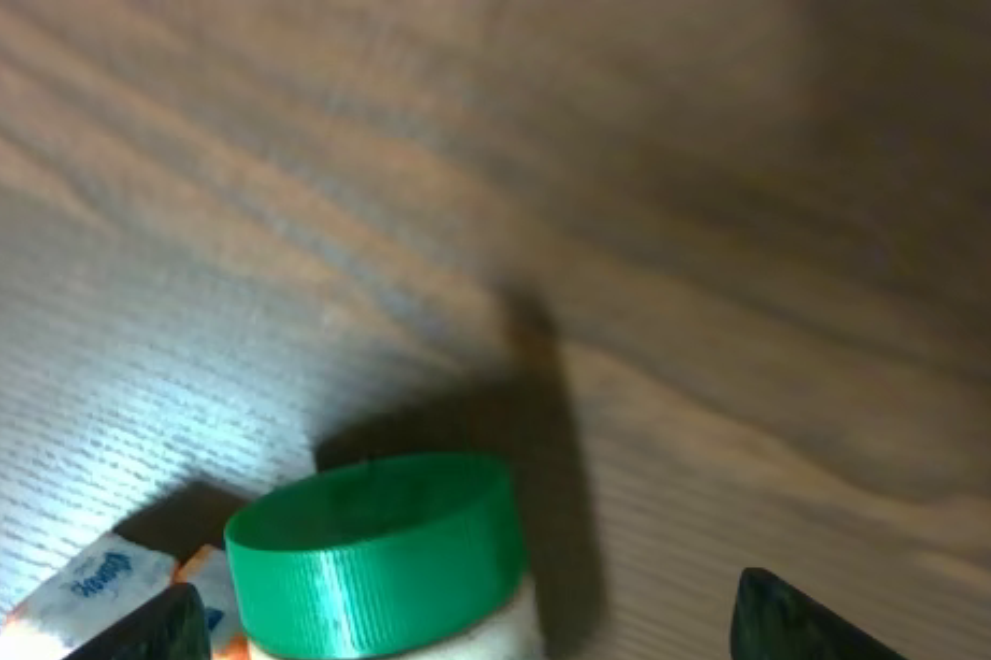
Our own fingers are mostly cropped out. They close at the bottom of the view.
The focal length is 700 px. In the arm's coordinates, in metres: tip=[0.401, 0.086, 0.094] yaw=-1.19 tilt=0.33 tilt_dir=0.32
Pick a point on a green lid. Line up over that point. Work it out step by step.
Green lid: at (379, 560)
Spot straight below the gripper: (451, 549)
Offset right in the image ≈ -0.013 m
Offset up in the image ≈ -0.001 m
Image right, in the arm's axes = (cos(yaw), sin(yaw)) = (cos(-1.19), sin(-1.19)) = (0.372, -0.928)
Image up, in the arm's axes = (-sin(yaw), cos(yaw)) = (0.928, 0.372)
Move = offset right × image right + offset up × image up = -0.013 × (0.372, -0.928) + (-0.001) × (0.928, 0.372) = (-0.006, 0.012) m
Goal = tip + move = (0.401, 0.086) + (-0.006, 0.012) = (0.395, 0.098) m
Distance to move = √((-0.006)² + 0.012²) = 0.013 m
Lined up to begin with (within 0.02 m)? 0.013 < 0.02, so yes
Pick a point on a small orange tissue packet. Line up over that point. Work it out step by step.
Small orange tissue packet: at (121, 572)
Spot straight below the gripper: (451, 549)
Offset right in the image ≈ -0.084 m
Offset up in the image ≈ -0.022 m
Image right, in the arm's axes = (cos(yaw), sin(yaw)) = (cos(-1.19), sin(-1.19)) = (0.372, -0.928)
Image up, in the arm's axes = (-sin(yaw), cos(yaw)) = (0.928, 0.372)
Move = offset right × image right + offset up × image up = -0.084 × (0.372, -0.928) + (-0.022) × (0.928, 0.372) = (-0.052, 0.070) m
Goal = tip + move = (0.401, 0.086) + (-0.052, 0.070) = (0.349, 0.156) m
Distance to move = √((-0.052)² + 0.070²) = 0.087 m
Lined up to begin with (within 0.02 m)? 0.087 ≥ 0.02, so no
